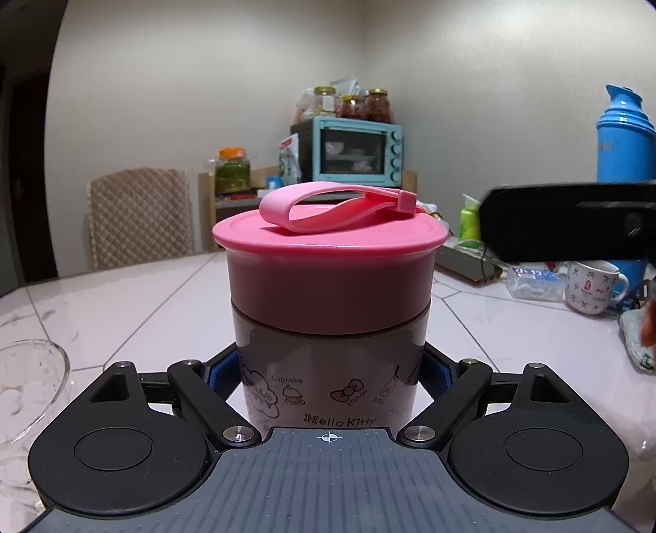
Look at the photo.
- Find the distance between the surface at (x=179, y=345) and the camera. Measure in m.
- 0.267 m
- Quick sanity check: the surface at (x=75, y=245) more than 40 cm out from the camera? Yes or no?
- Yes
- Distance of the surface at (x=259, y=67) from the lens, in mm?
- 1150 mm
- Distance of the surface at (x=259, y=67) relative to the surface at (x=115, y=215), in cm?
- 89.4 cm
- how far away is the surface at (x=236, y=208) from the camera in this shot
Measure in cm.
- 106.2 cm
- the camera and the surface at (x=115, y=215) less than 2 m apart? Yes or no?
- Yes
